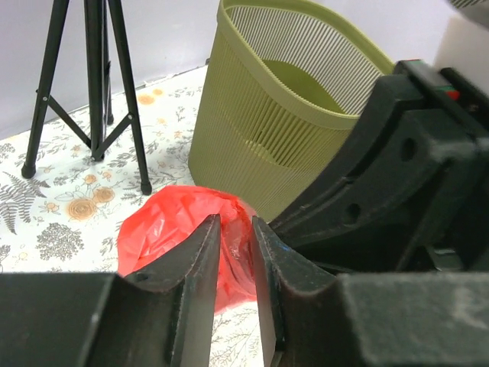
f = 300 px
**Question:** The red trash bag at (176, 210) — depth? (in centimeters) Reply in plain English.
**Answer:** Seen from the camera, the red trash bag at (176, 210) lies at a depth of 16 cm.

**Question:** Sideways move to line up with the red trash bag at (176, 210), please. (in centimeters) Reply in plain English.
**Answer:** Seen from the wrist camera, the red trash bag at (176, 210) is offset from the fingertips by 3 cm to the left.

